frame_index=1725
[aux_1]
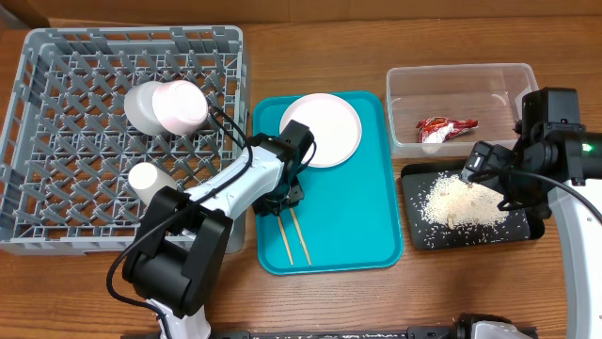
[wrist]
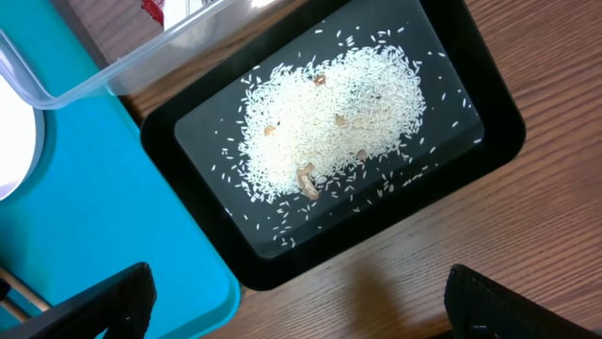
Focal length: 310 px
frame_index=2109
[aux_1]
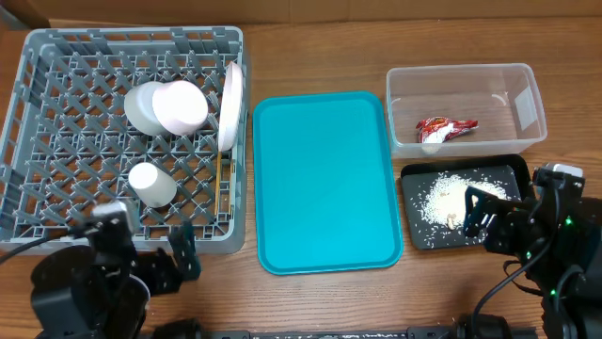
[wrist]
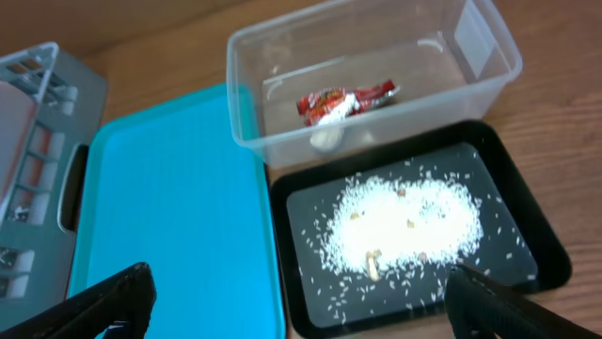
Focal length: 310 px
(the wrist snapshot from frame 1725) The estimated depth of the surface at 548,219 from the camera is 29 cm.
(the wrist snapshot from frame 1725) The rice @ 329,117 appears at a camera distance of 28 cm.
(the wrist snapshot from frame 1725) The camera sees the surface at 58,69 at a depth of 29 cm.
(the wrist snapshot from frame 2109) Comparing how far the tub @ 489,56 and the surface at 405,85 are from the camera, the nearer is the tub @ 489,56.
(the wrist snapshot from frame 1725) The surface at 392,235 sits 31 cm from the camera.
